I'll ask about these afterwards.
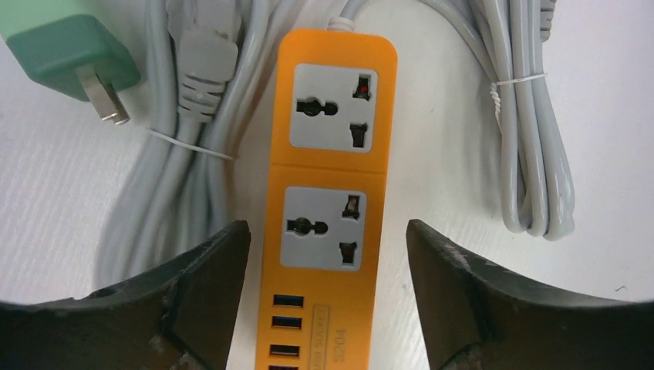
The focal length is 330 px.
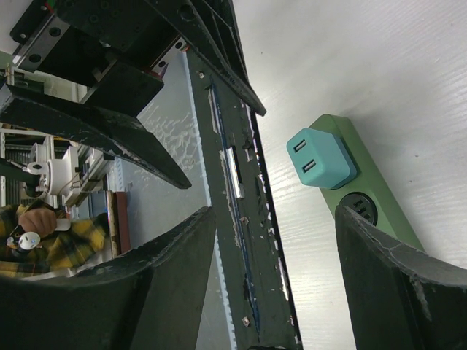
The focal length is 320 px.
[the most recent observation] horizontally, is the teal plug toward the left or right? Right.
